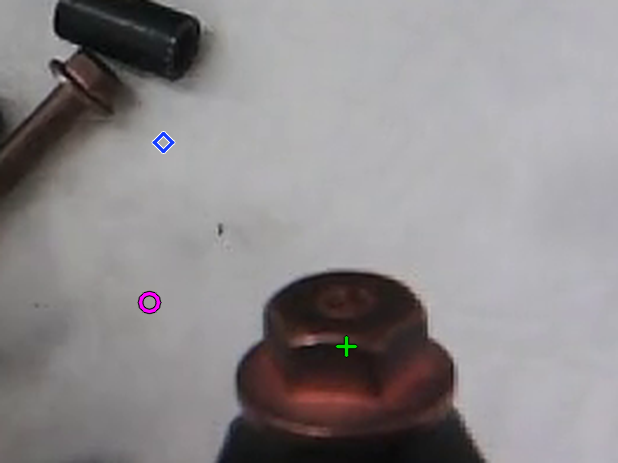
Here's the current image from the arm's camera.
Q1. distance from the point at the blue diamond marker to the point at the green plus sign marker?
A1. It comes to 19.8 cm.

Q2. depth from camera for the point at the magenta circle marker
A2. Around 28.9 cm.

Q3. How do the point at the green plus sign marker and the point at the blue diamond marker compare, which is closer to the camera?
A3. The point at the green plus sign marker is closer.

